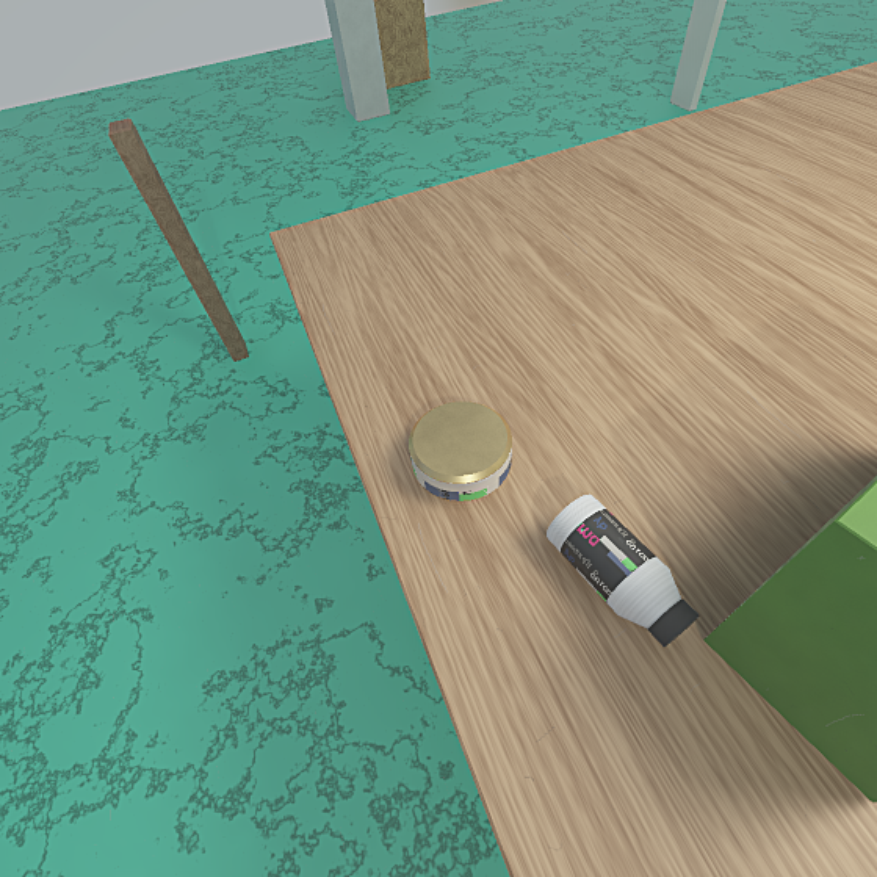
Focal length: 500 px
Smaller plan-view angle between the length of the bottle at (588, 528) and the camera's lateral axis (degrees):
57 deg
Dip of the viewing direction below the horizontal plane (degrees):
51 deg
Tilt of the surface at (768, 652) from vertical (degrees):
0 deg
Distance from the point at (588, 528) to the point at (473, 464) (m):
0.099 m
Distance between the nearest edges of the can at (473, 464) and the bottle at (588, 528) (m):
0.060 m
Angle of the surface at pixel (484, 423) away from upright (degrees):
90 deg
